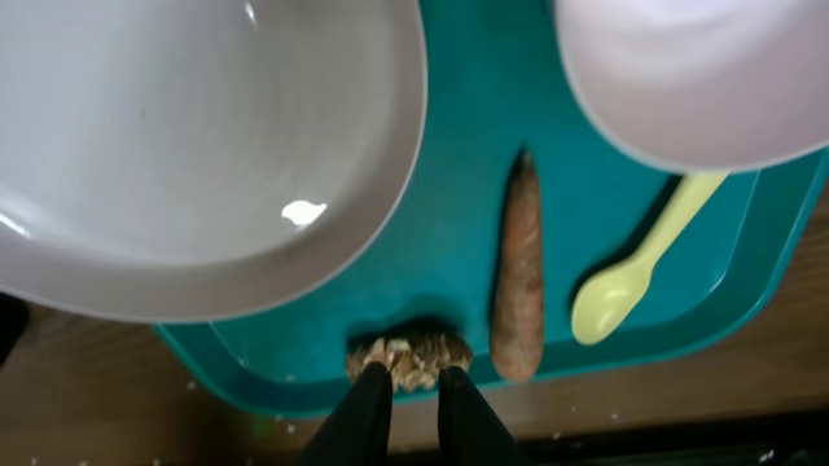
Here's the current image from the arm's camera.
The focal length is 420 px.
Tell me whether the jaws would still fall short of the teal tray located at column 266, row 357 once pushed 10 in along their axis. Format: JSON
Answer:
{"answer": false}
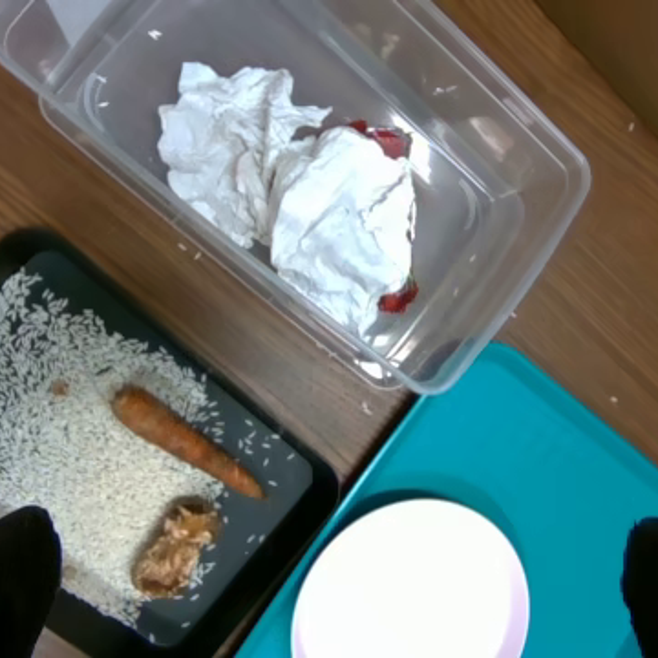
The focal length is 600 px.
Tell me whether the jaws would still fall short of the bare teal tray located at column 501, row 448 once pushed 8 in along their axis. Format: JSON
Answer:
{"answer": true}
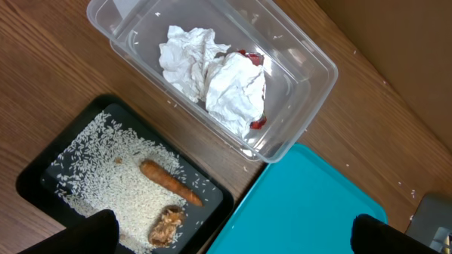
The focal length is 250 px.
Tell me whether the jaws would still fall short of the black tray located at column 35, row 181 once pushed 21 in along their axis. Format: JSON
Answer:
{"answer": false}
